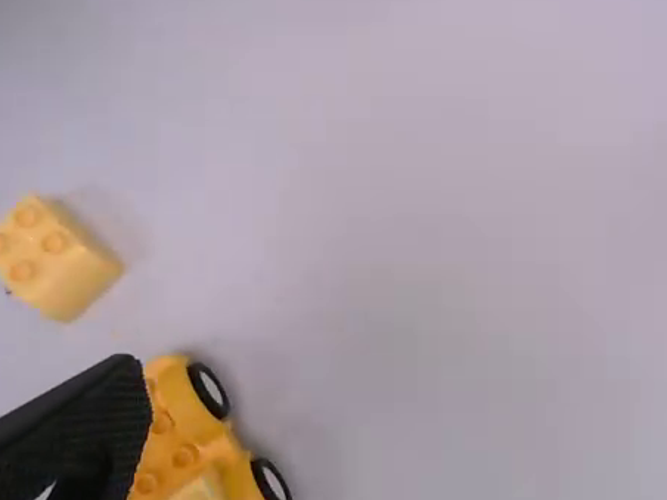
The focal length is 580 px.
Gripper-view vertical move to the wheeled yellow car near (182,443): down
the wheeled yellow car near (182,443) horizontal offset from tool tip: 0.093 m to the left
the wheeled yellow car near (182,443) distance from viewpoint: 0.224 m
